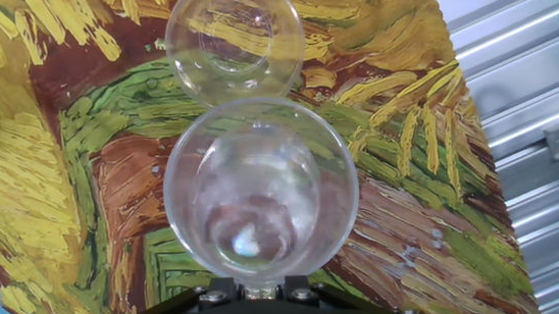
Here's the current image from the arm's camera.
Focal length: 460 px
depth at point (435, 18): 0.342m
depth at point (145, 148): 0.354m
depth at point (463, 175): 0.386m
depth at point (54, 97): 0.334m
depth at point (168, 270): 0.391m
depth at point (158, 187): 0.367m
